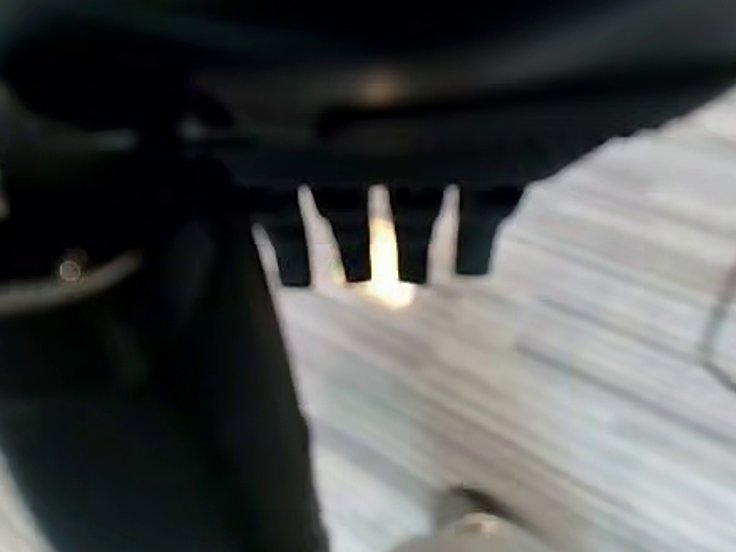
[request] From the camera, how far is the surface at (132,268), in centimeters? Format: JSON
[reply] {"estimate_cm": 6.5}
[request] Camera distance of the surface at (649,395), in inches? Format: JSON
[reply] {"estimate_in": 21.5}
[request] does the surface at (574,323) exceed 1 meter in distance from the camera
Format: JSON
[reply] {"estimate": false}
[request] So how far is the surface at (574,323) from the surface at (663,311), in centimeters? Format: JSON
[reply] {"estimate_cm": 10.1}
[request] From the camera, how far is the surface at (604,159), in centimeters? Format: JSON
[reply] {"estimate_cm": 67.4}
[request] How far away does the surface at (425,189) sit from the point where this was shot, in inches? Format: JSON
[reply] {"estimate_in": 3.6}
